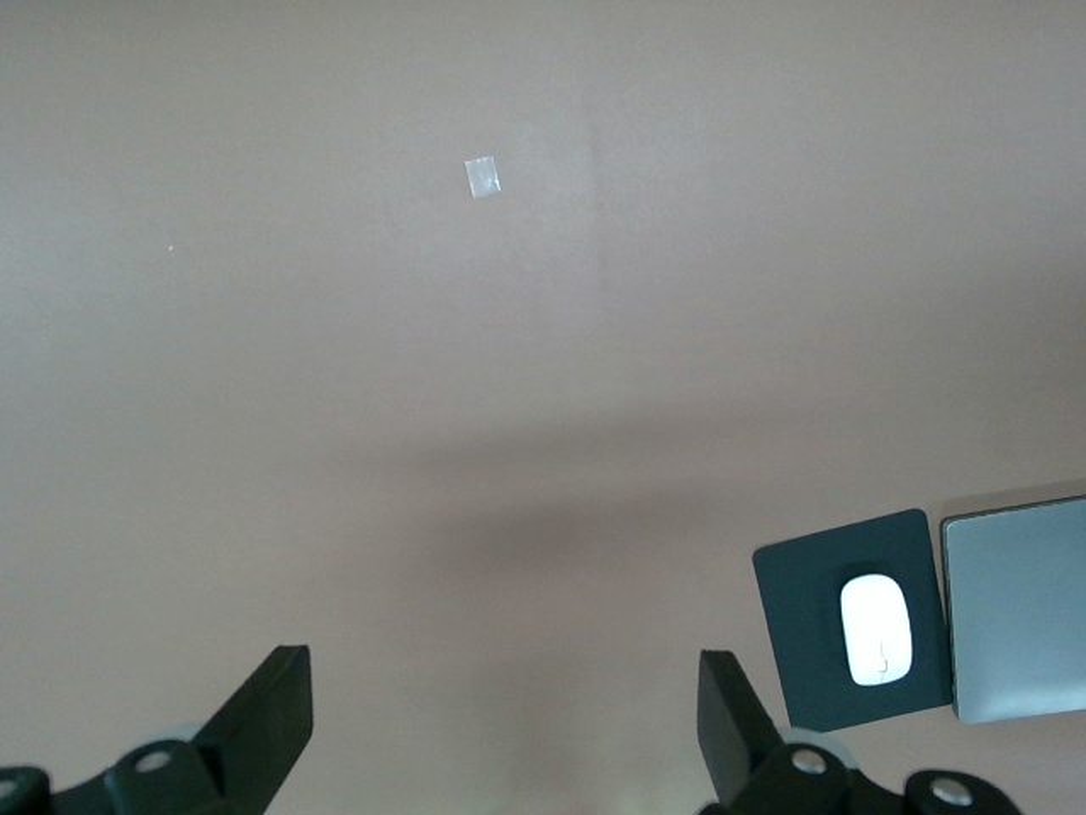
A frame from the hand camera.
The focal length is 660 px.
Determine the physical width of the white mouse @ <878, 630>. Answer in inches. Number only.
2.4
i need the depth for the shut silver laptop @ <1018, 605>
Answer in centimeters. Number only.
60.7
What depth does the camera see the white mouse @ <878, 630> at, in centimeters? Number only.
60.5
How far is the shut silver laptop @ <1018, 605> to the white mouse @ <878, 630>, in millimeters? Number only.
135
